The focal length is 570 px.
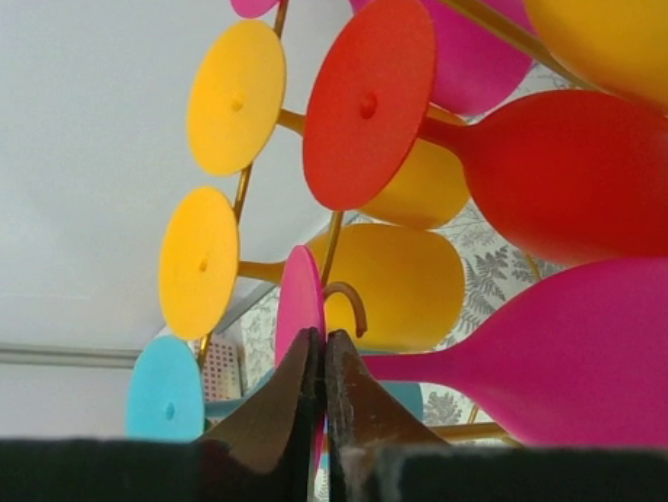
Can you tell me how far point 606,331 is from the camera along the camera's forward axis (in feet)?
0.557

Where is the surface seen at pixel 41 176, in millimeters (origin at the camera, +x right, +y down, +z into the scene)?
(-324, -83, 622)

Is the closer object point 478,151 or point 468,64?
point 478,151

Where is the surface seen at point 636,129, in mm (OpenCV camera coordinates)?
(123, -49, 232)

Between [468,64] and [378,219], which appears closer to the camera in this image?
[468,64]

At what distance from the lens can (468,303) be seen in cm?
57.6

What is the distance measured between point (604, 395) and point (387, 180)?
91 mm

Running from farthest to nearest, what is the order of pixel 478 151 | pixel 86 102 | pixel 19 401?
pixel 19 401 → pixel 86 102 → pixel 478 151

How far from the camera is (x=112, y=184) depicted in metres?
0.657

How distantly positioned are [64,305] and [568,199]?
855 mm

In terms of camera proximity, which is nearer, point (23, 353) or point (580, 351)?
point (580, 351)

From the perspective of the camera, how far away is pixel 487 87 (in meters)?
0.337

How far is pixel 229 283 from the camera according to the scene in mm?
251

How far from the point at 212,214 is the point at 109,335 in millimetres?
850

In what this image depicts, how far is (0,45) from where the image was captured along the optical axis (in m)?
0.476

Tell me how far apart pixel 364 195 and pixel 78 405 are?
1016mm

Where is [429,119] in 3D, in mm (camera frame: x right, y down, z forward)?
(36, -50, 217)

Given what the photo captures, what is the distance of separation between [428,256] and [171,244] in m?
0.148

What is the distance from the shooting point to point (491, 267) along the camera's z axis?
0.560 meters

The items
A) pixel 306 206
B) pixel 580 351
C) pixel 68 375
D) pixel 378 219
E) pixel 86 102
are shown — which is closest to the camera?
pixel 580 351

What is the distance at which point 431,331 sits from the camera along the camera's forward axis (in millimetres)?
343

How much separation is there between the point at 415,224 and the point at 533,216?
12.1 centimetres

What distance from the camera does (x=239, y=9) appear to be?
0.278 metres
